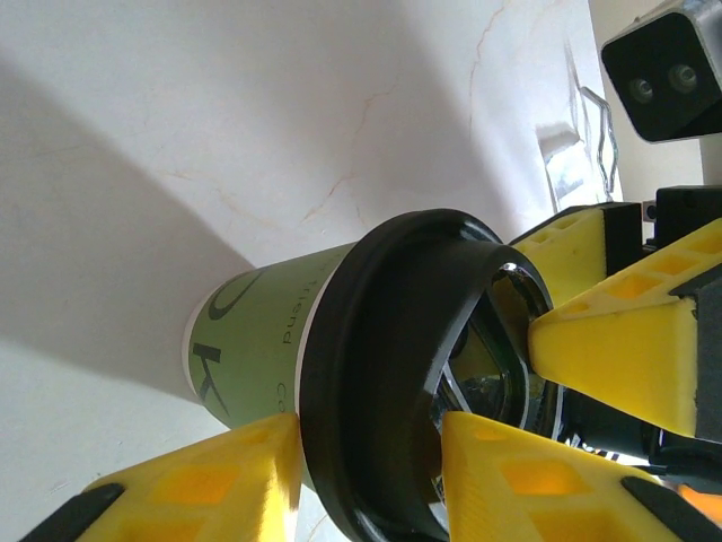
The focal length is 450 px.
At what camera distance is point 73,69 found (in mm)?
152

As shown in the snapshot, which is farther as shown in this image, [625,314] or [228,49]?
[228,49]

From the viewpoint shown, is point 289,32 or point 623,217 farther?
point 289,32

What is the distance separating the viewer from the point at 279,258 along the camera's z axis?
0.207 m

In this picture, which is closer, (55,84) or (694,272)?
(694,272)

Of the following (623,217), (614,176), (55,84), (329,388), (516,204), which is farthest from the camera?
(614,176)

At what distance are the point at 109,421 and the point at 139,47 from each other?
139 mm

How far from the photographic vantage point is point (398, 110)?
26.8cm

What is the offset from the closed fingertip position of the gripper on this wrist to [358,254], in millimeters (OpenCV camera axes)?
(-2, -38, 4)

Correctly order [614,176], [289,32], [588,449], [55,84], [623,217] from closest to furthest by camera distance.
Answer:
[55,84] < [623,217] < [289,32] < [588,449] < [614,176]

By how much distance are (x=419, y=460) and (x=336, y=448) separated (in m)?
0.016

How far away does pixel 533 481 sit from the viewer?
7.0 centimetres

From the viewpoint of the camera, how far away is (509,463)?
6.9cm

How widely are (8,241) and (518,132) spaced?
353mm

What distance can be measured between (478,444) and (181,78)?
0.175 meters

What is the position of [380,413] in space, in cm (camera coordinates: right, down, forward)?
(0.4, 2.8, 8.6)

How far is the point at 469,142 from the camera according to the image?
0.321 m

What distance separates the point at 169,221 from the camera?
0.569ft

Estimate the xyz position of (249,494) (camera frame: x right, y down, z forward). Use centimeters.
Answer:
(-1.6, 3.1, 6.2)

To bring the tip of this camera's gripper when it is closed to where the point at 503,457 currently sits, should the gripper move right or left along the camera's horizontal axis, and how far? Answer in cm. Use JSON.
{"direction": "right", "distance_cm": 2.1}

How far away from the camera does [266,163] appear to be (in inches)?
8.04

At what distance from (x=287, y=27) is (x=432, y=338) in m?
0.190

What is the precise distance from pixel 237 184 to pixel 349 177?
2.63 inches

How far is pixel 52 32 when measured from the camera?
14.9cm

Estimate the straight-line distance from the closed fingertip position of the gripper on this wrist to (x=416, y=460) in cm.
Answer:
1.3

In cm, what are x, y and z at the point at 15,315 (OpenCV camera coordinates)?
(-11.0, 1.4, 13.9)

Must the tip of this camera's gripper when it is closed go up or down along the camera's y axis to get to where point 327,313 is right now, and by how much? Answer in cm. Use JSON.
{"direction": "up", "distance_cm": 2.6}
